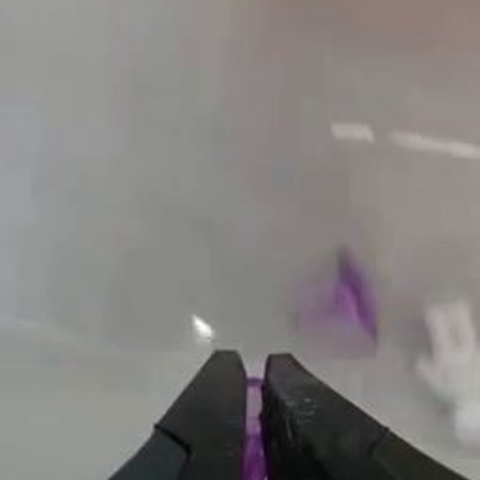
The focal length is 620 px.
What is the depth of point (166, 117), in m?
0.163
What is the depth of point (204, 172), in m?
0.163
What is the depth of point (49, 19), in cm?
16.3
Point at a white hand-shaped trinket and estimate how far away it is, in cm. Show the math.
Pixel: (460, 369)
Endpoints: (459, 302), (459, 441)
Apparent size = 441 − 302 = 139 px
Physical size ≈ 3.8 cm
Depth = focal length × physical size / apparent size = 620 × 3.8 / 139 = 16.9 cm
